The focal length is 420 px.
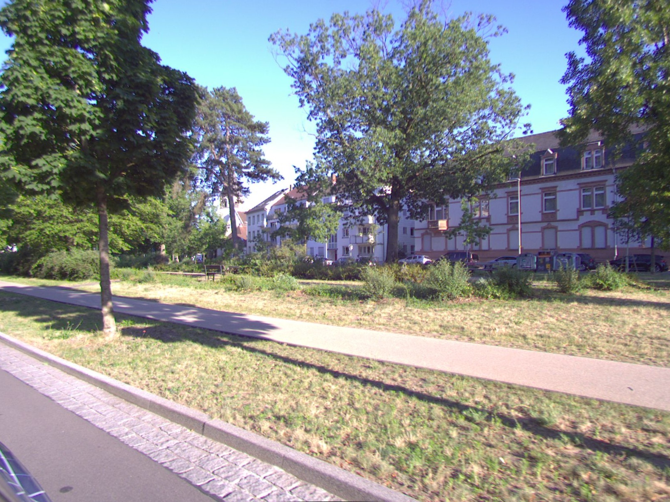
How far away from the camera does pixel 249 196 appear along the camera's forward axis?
55.4 m

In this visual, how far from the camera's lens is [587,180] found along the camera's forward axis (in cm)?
4101

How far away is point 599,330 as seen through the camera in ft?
23.8

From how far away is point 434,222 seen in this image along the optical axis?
52345 millimetres

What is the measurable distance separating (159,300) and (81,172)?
914 centimetres

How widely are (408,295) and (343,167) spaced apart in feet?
63.7

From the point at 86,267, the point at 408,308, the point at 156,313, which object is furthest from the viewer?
the point at 86,267

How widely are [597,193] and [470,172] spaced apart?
703 inches

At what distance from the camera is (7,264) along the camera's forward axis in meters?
38.3

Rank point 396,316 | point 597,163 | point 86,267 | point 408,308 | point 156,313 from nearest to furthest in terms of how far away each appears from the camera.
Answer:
point 396,316, point 408,308, point 156,313, point 86,267, point 597,163

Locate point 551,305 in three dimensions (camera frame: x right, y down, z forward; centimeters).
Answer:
(507, 123, 979)

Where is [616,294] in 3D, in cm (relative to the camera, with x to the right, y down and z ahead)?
(783, 118, 1164)

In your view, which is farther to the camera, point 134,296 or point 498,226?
point 498,226

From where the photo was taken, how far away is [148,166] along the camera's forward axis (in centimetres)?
721

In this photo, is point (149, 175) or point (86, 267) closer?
point (149, 175)

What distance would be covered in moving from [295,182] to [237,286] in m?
42.6

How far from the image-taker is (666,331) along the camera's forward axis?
6.90 meters

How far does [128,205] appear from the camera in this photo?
810 cm

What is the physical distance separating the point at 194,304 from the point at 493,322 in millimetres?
9371

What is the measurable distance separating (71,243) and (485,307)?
30.9 metres

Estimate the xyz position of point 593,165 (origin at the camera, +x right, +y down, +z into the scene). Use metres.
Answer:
(25.28, -8.11, 40.78)

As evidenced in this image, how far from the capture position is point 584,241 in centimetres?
4137

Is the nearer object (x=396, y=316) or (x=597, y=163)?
(x=396, y=316)
